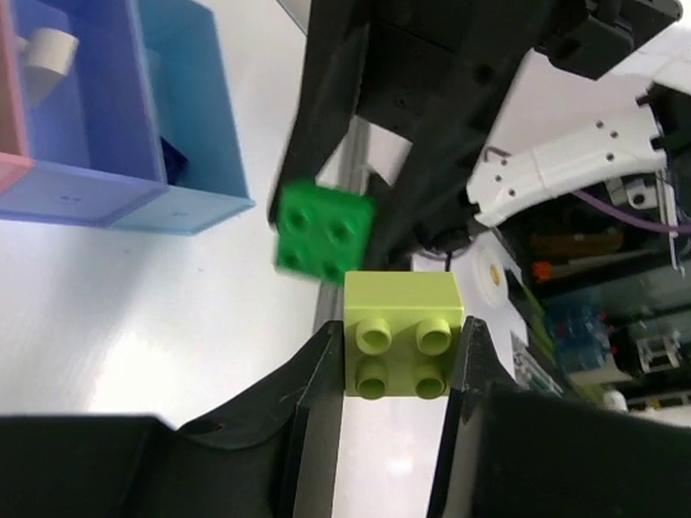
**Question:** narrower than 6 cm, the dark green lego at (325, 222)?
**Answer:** Yes

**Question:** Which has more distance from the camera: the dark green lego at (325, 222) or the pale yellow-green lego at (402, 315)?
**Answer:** The dark green lego

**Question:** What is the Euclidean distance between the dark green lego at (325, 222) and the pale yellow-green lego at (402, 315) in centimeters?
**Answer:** 6.2 cm

